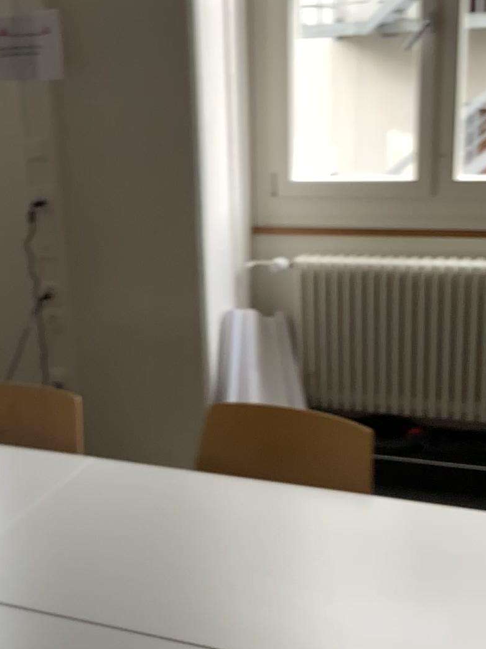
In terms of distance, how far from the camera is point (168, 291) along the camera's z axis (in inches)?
143

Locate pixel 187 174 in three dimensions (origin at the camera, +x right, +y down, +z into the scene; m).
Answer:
(-0.19, -0.53, 3.54)

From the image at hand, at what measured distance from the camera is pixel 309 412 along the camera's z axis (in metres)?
2.35

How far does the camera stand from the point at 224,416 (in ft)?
7.66

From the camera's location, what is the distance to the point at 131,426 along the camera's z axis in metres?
3.78

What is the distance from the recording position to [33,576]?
67.7 inches

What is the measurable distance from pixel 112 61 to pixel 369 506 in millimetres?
2077

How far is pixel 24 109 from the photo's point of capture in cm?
358

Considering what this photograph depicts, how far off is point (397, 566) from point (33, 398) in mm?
1109

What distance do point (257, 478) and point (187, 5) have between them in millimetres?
1851

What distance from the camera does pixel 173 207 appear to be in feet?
11.7

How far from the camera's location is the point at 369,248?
3.89 meters

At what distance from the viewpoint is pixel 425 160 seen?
12.5 ft

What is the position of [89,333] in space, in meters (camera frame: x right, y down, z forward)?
(-0.58, 0.03, 3.78)

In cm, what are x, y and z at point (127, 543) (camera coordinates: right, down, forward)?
(-21, 40, 183)
